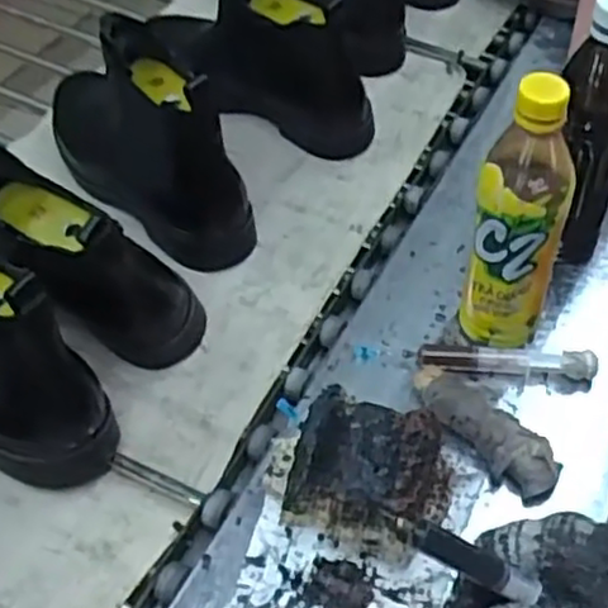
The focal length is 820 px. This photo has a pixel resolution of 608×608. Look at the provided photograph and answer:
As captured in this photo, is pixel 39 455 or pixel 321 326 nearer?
pixel 39 455

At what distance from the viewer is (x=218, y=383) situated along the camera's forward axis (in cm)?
64.0

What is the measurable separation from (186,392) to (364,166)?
11.06 inches

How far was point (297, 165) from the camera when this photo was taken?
79.9cm

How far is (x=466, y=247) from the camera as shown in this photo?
66.9 centimetres

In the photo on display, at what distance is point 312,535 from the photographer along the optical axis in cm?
51.6

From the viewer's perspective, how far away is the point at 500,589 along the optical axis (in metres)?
0.43

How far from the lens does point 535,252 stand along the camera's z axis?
52.1cm

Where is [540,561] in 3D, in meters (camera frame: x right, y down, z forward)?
(0.132, 0.145, 0.436)

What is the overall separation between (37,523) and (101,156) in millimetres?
322

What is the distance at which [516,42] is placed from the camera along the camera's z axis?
35.42 inches

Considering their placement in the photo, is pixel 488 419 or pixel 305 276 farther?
pixel 305 276

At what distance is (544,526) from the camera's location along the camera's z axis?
0.44m

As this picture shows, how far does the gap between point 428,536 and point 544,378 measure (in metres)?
0.20

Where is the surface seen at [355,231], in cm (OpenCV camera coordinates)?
(4.8, -6.3, 73.1)

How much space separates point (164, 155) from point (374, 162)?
218mm

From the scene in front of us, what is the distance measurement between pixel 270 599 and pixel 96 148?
43.7 centimetres

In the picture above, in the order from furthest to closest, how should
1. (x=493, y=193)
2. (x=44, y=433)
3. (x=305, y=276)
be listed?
(x=305, y=276), (x=44, y=433), (x=493, y=193)

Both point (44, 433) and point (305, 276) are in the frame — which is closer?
point (44, 433)

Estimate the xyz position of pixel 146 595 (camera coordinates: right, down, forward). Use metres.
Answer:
(-0.099, 0.189, 0.540)

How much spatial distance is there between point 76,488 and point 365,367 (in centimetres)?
21.6

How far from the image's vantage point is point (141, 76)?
2.167ft

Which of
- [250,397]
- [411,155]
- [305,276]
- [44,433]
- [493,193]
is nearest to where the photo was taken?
[493,193]
